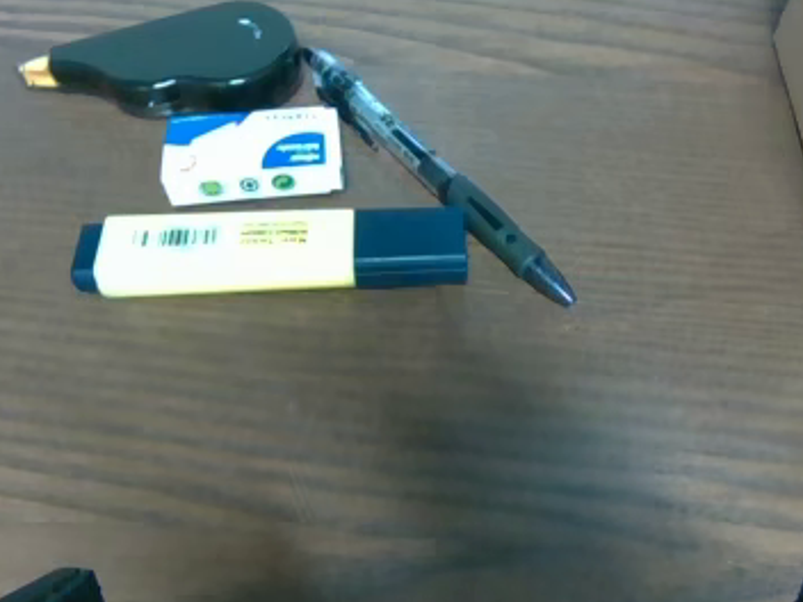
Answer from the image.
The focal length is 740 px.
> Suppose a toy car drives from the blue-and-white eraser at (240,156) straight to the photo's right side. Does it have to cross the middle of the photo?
yes
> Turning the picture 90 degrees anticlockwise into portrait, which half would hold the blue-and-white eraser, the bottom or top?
bottom
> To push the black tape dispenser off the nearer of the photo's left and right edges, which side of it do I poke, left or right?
right
